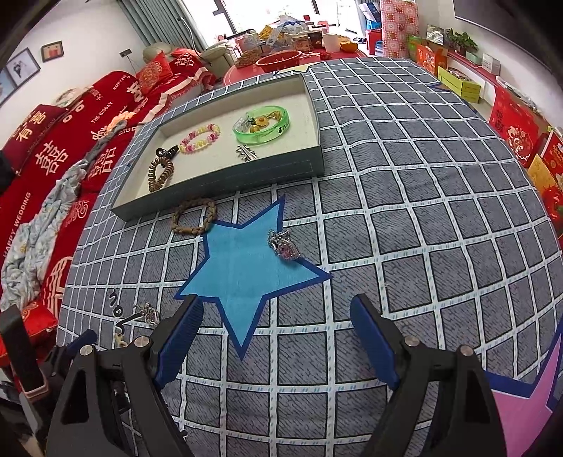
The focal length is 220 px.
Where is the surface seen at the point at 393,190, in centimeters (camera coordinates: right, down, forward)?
(10.4, -4.4, 16.6)

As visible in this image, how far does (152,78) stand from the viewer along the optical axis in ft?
4.634

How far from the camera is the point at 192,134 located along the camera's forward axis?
0.306 m

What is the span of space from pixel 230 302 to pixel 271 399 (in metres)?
0.082

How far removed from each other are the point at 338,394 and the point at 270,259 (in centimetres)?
11.3

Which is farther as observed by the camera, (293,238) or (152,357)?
(293,238)

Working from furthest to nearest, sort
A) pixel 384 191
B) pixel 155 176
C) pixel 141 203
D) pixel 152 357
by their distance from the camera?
pixel 155 176 → pixel 141 203 → pixel 384 191 → pixel 152 357

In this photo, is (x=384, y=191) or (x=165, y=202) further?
(x=165, y=202)

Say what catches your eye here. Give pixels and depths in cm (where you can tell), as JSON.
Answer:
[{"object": "silver clip", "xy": [248, 153], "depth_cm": 23.0}, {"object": "grey-green tray", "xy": [224, 181], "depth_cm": 20.2}, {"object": "pastel bead bracelet", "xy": [201, 138]}, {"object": "brown coil bracelet", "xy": [159, 174]}, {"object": "green bangle", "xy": [262, 124]}, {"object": "braided brown bracelet", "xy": [194, 219]}]

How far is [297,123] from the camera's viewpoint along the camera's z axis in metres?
0.248

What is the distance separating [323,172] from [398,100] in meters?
0.194

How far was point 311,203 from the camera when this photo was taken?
0.604 feet

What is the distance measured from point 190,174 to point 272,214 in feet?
0.463

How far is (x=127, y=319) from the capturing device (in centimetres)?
18.7

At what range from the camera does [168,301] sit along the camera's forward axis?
7.14 inches

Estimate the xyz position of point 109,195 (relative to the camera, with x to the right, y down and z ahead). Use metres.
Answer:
(-0.346, -0.093, 0.348)

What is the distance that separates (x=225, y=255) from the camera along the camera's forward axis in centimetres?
18.6

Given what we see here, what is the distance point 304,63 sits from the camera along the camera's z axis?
0.673 m
